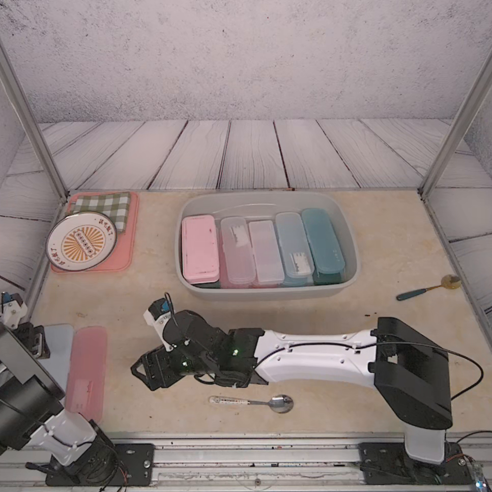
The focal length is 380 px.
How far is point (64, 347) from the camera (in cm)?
87.3
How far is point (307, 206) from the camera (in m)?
1.132
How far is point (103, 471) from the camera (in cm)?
68.5
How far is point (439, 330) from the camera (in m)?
0.928
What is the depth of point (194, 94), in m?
1.025
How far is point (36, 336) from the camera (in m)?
0.756
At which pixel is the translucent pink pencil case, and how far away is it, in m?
(269, 270), 0.993 m
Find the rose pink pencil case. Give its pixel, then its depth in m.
(86, 381), 0.836 m
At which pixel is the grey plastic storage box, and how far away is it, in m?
(255, 207), 1.140 m
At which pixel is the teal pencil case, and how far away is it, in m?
(327, 262), 1.011 m
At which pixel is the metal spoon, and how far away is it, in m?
(279, 402), 0.806 m
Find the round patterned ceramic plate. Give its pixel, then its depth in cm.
(79, 240), 108.8 cm
